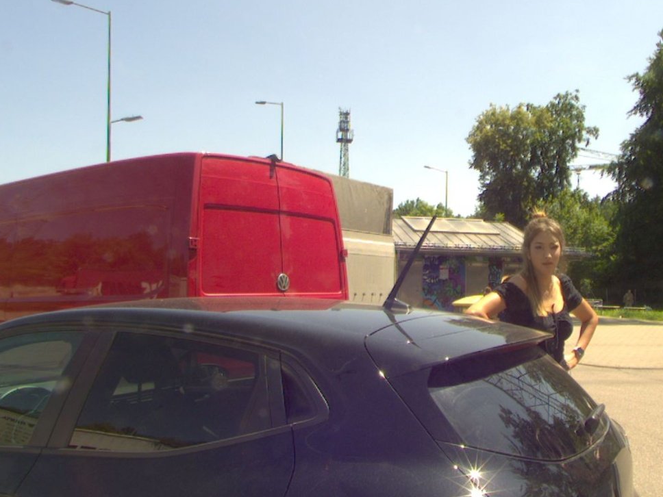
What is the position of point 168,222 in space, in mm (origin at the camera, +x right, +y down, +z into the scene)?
(-1209, -181, 5201)

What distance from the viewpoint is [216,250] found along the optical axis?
5153mm

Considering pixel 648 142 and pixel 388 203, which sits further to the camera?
pixel 648 142

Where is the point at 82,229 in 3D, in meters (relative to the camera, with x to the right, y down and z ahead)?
(-2.08, -0.14, 5.92)

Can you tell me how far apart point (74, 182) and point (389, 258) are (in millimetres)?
4524

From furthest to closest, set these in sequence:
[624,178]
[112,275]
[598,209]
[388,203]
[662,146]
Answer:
[598,209] > [624,178] > [662,146] > [388,203] > [112,275]

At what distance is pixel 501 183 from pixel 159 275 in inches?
2429

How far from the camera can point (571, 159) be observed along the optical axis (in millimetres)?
64565

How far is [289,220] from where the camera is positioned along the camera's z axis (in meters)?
5.71

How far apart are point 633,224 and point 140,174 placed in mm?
51859

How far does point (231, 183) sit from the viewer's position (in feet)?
17.5

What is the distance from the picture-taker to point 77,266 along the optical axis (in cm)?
589

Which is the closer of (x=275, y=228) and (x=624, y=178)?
(x=275, y=228)

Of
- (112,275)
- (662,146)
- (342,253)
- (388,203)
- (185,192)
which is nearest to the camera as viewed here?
(185,192)

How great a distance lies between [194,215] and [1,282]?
9.19 feet

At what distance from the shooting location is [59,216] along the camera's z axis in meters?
6.23

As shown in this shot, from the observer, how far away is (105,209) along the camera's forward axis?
5.75m

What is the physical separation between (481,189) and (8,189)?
59663 mm

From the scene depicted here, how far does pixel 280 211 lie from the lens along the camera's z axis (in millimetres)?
5647

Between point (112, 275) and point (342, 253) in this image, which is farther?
point (342, 253)

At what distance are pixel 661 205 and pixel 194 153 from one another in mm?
48448

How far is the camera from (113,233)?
18.5 feet

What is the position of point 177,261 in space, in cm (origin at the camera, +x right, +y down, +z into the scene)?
(-112, 10, 506)
